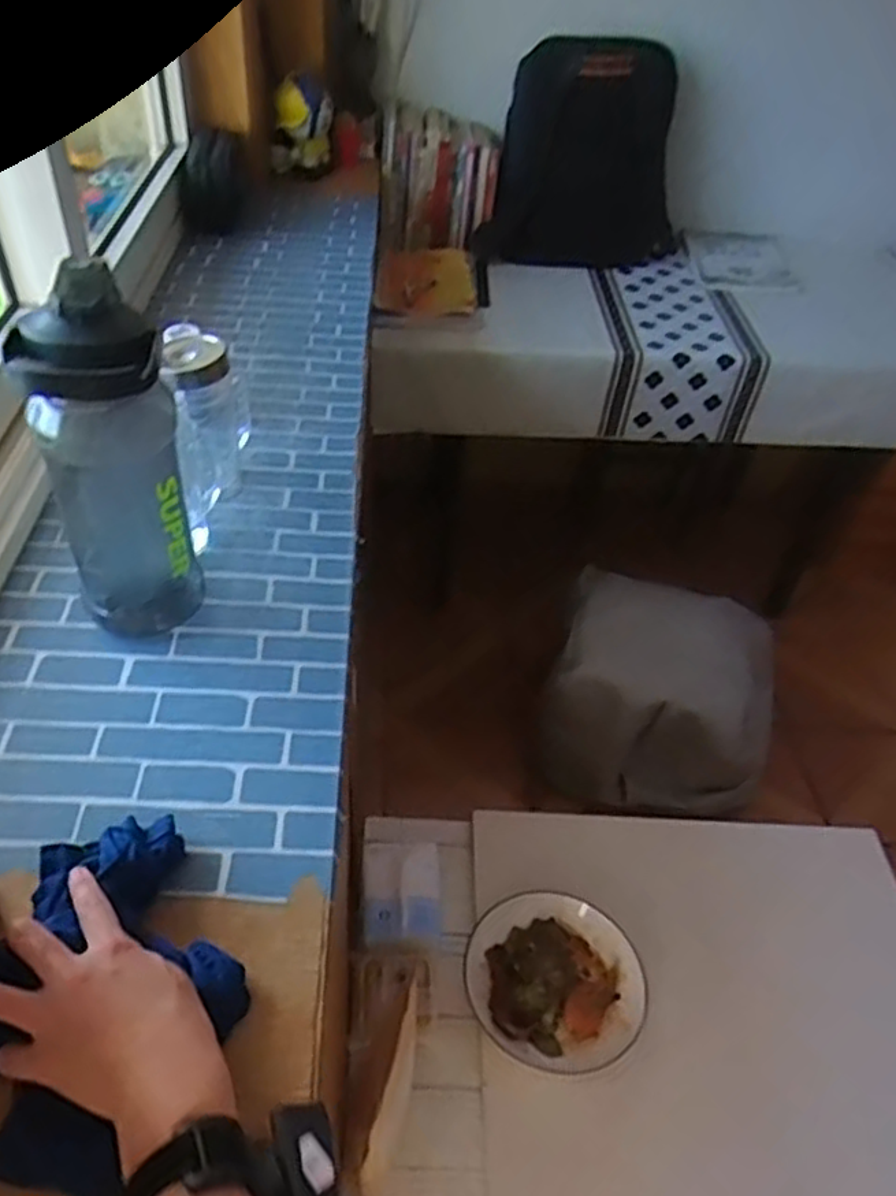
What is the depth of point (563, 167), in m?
1.494
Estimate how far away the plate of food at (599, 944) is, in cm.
94.9
